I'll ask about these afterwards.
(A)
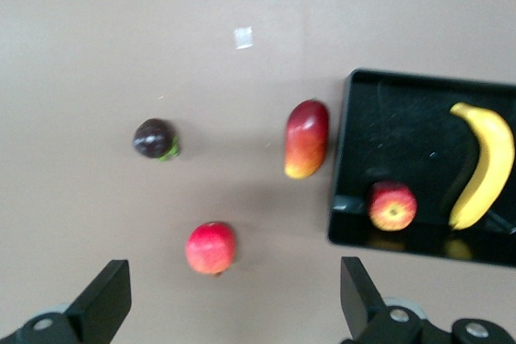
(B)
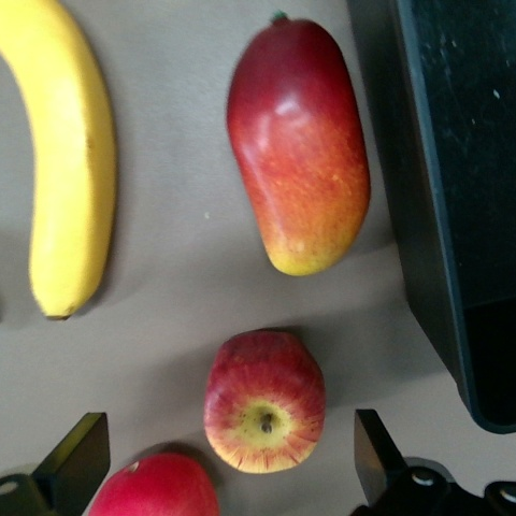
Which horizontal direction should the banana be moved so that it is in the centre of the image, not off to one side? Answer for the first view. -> left
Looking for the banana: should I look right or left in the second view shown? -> left
